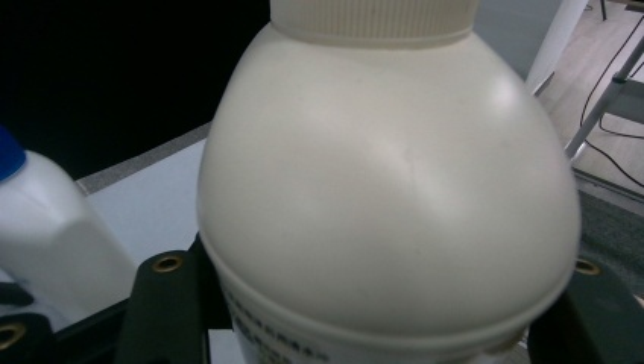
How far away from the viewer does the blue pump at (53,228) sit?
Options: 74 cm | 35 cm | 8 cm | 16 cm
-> 16 cm
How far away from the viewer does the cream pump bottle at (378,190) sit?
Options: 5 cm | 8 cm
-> 5 cm
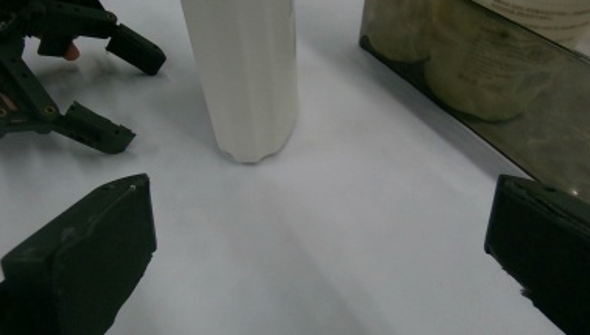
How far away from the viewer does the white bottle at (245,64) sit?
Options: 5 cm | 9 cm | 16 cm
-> 16 cm
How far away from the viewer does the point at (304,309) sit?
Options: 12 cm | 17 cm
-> 17 cm
